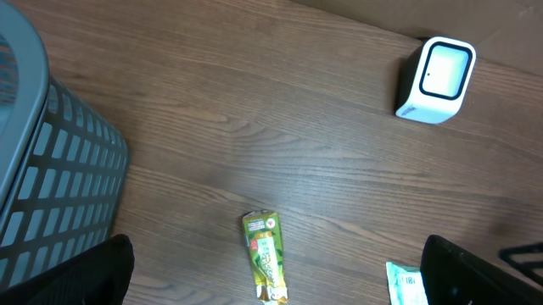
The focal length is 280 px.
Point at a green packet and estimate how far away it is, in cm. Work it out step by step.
Location: (265, 267)
Opposite edges: (250, 260), (284, 255)
Span in pixels = √((284 − 250)² + (260 − 255)²) = 34 px
True span ≈ 5.1 cm
Depth = focal length × true span ÷ span in pixels = 280 × 5.1 ÷ 34 = 42.0 cm
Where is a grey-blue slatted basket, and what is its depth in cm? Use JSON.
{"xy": [51, 169], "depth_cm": 23.7}
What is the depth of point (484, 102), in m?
0.523
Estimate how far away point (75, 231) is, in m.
0.308
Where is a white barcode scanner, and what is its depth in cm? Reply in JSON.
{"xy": [437, 78], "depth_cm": 44.1}
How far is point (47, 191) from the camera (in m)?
0.240
